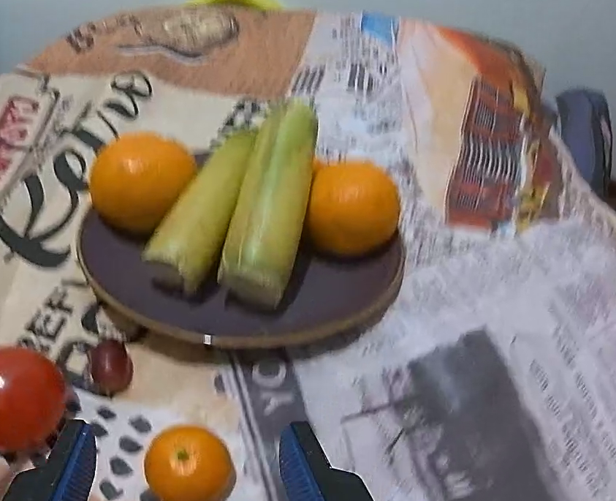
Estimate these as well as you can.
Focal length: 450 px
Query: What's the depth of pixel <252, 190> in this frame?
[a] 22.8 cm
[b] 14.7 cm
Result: a
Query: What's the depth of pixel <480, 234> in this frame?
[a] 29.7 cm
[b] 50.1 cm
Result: a
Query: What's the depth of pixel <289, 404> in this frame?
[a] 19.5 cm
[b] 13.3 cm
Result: a
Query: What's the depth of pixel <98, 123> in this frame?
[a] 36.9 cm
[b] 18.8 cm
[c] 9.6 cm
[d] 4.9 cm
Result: a
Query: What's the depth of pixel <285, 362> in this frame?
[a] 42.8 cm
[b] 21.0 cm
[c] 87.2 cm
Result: b
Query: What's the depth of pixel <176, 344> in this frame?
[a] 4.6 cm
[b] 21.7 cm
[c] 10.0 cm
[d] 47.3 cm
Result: b
